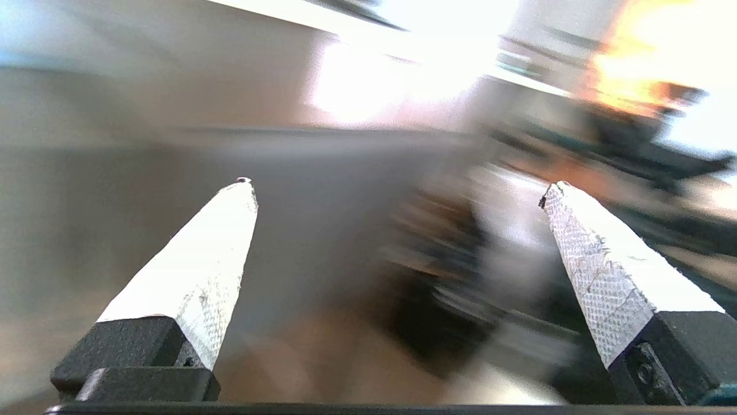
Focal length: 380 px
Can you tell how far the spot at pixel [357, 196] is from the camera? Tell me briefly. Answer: It's 0.500 metres away.
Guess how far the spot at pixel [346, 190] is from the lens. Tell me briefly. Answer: 0.461 metres, roughly.
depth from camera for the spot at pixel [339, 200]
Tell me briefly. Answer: Maybe 0.465 metres.
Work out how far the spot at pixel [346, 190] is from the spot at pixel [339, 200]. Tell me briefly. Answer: About 0.015 metres, straight-line.
